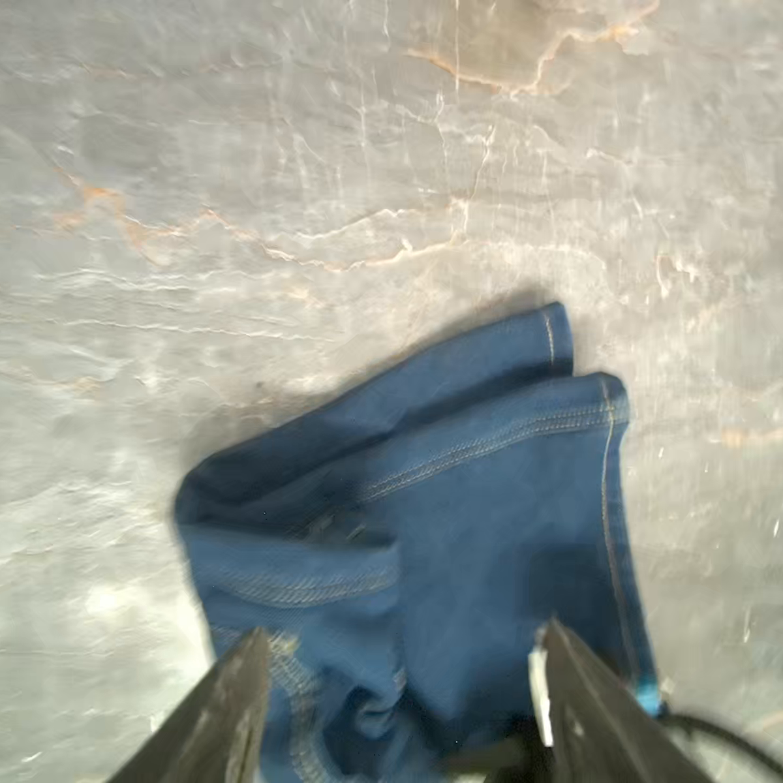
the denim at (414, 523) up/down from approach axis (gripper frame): 9 centimetres down
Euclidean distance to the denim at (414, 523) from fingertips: 16 centimetres
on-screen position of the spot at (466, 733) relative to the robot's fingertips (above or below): below
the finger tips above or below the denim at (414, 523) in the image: below
